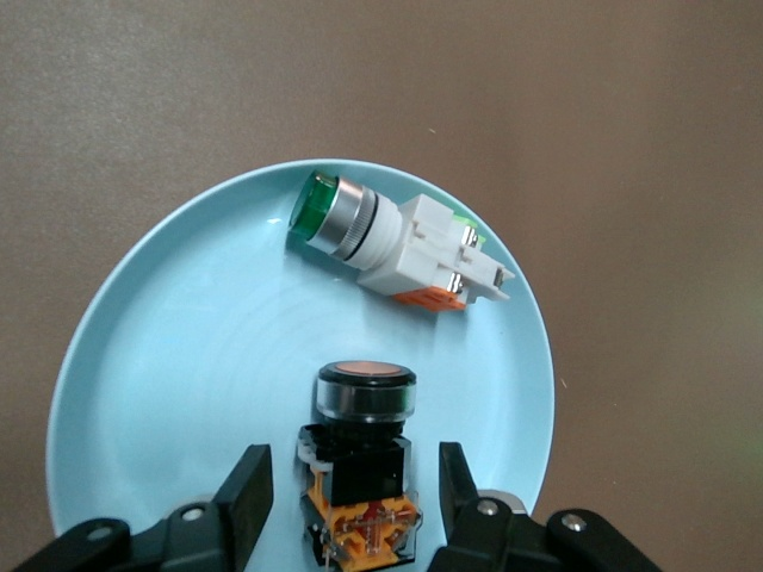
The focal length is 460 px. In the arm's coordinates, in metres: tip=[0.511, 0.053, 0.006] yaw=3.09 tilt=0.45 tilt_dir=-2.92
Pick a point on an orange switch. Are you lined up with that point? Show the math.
Orange switch: at (364, 447)
Where the gripper would land: (356, 465)
Offset right in the image ~ -0.002 m
Offset up in the image ~ 0.010 m
Image right, in the arm's axes = (cos(yaw), sin(yaw)) = (cos(3.09), sin(3.09)) = (-0.999, 0.052)
Image up, in the arm's axes = (-sin(yaw), cos(yaw)) = (-0.052, -0.999)
Move = offset right * image right + offset up * image up = -0.002 * (-0.999, 0.052) + 0.010 * (-0.052, -0.999) = (0.001, -0.010) m
Target = tip + move = (0.511, 0.053) + (0.001, -0.010) = (0.512, 0.043) m
Length of the move = sqrt(0.001**2 + (-0.010)**2) = 0.010 m
Lined up (within 0.02 m)? 0.010 < 0.02, so yes
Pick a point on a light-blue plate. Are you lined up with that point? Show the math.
Light-blue plate: at (180, 359)
Where the gripper would land: (356, 465)
Offset right in the image ~ -0.057 m
Offset up in the image ~ 0.040 m
Image right, in the arm's axes = (cos(yaw), sin(yaw)) = (cos(3.09), sin(3.09)) = (-0.999, 0.052)
Image up, in the arm's axes = (-sin(yaw), cos(yaw)) = (-0.052, -0.999)
Move = offset right * image right + offset up * image up = -0.057 * (-0.999, 0.052) + 0.040 * (-0.052, -0.999) = (0.055, -0.043) m
Target = tip + move = (0.511, 0.053) + (0.055, -0.043) = (0.566, 0.010) m
Length of the move = sqrt(0.055**2 + (-0.043)**2) = 0.070 m
Lined up (within 0.02 m)? 0.070 >= 0.02, so no
